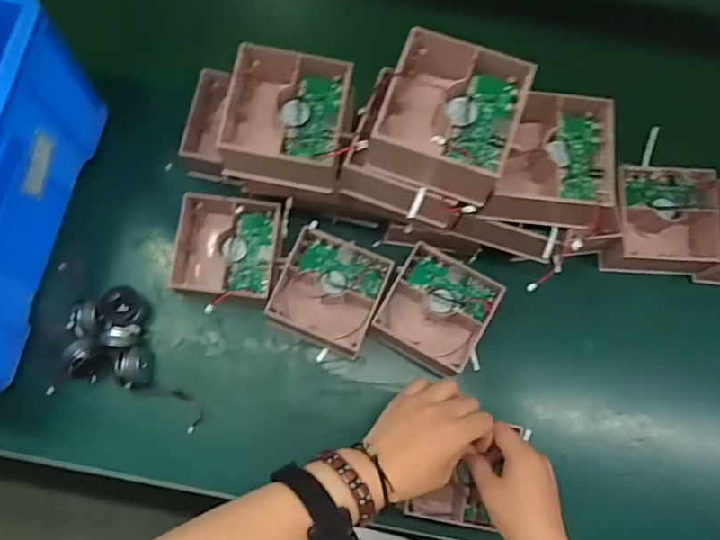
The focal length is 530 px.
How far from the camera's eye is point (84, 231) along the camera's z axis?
55.5 cm

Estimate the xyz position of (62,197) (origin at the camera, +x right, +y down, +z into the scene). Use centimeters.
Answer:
(-31.7, -7.5, 55.6)

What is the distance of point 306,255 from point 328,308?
6.1 centimetres

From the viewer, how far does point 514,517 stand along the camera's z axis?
409 millimetres

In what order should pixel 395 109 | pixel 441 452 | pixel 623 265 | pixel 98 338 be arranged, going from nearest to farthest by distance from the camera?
pixel 441 452
pixel 395 109
pixel 98 338
pixel 623 265

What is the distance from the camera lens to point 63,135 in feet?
1.763

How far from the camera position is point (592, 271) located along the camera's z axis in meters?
0.604

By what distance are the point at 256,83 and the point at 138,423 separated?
1.150ft

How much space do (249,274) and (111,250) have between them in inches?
6.25

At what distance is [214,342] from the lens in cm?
55.1

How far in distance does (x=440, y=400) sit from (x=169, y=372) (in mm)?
283

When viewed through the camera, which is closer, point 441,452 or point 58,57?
point 441,452

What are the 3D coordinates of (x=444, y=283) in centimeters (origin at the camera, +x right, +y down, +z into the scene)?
(8.5, 1.6, 55.1)

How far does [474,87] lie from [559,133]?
9.9 centimetres

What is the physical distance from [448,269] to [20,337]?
1.451 feet

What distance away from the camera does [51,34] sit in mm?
478

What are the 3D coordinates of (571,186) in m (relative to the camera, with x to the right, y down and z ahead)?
(0.181, -0.069, 0.483)

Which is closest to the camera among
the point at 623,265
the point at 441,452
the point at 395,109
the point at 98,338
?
the point at 441,452

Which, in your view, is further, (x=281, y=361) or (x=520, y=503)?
(x=281, y=361)

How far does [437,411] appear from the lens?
423 millimetres

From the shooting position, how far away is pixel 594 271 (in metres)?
0.604

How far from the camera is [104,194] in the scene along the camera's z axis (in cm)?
56.8
